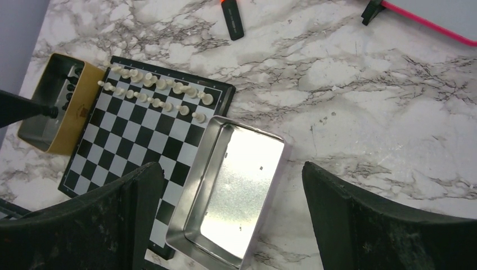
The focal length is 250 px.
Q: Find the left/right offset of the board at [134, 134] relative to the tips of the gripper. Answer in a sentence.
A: The side-to-side move that centers the gripper on the board at [134, 134] is 178 mm to the left.
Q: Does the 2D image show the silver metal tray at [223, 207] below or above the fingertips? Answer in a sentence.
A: The silver metal tray at [223, 207] appears below the fingertips in the 2D image.
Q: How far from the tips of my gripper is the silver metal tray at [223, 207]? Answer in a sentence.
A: The gap between the jaw tips and the silver metal tray at [223, 207] is about 228 mm.
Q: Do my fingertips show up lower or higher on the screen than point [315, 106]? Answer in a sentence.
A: The fingertips are lower in the 2D image.
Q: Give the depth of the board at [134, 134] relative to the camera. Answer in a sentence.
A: From where the picture was taken, the board at [134, 134] is about 424 mm away.
